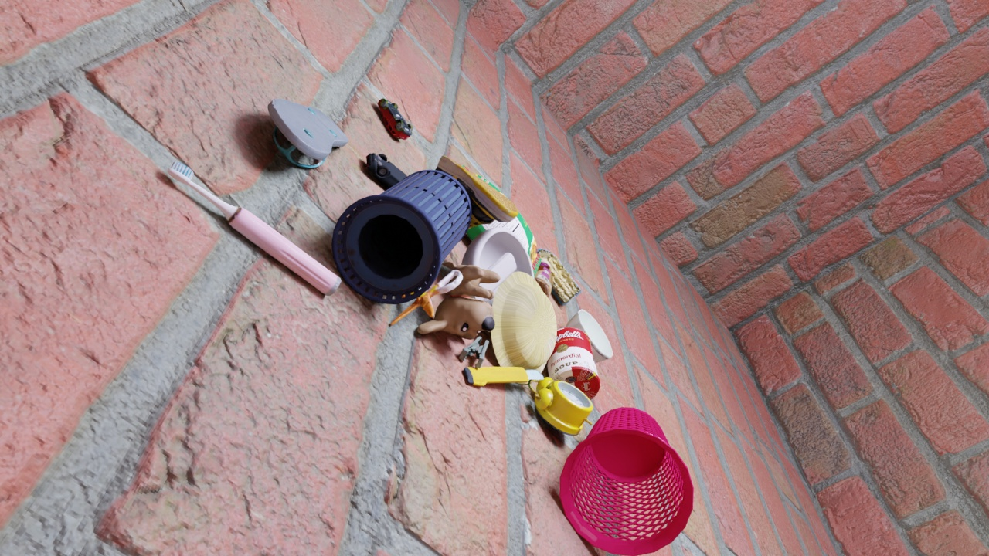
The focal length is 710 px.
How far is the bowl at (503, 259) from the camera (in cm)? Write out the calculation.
Opposite edges: (463, 263), (526, 237)
Real size parallel to the image plane ≈ 11.3 cm
Apparent size = √((526 − 463)² + (263 − 237)²) = 68 px
Distance = focal length × real size ÷ apparent size = 710 × 11.3 ÷ 68 = 118.0 cm
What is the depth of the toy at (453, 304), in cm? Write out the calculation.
Opposite edges: (416, 332), (499, 276)
Real size parallel to the image plane ≈ 14.2 cm
Apparent size = √((499 − 416)² + (332 − 276)²) = 100 px
Distance = focal length × real size ÷ apparent size = 710 × 14.2 ÷ 100 = 100.8 cm
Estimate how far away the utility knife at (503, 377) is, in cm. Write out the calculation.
Opposite edges: (464, 377), (542, 375)
Real size parallel to the image plane ≈ 11.9 cm
Apparent size = √((542 − 464)² + (377 − 375)²) = 78 px
Distance = focal length × real size ÷ apparent size = 710 × 11.9 ÷ 78 = 108.3 cm
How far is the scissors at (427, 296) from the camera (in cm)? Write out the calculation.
Opposite edges: (393, 325), (455, 269)
Real size parallel to the image plane ≈ 11.3 cm
Apparent size = √((455 − 393)² + (325 − 269)²) = 84 px
Distance = focal length × real size ÷ apparent size = 710 × 11.3 ÷ 84 = 95.5 cm
